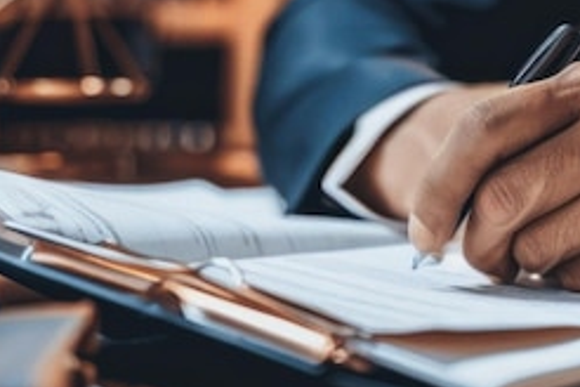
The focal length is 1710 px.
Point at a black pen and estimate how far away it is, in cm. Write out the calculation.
Position in the image: (531, 71)
Opposite edges: (418, 267), (569, 24)
Apparent size = sqrt((569 - 418)^2 + (267 - 24)^2) = 286 px
Real size ≈ 11.7 cm
Distance = focal length * real size / apparent size = 1710 * 11.7 / 286 = 70.0 cm
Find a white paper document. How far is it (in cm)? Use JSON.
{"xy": [401, 298], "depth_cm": 60.4}
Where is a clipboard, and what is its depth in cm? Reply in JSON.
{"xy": [246, 355], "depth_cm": 55.0}
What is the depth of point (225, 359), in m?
0.56
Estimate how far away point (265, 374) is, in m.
0.55
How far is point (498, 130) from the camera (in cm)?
63.9
